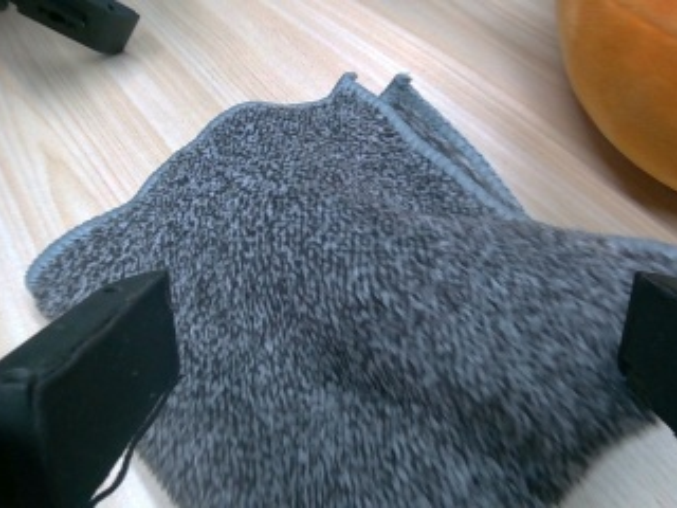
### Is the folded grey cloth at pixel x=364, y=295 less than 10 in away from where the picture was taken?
yes

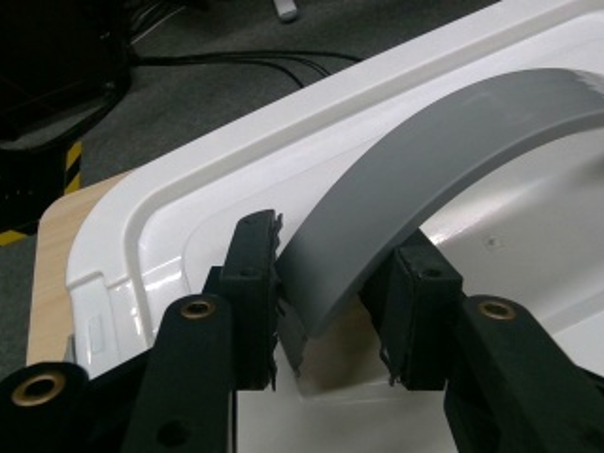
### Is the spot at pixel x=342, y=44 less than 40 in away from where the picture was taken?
no

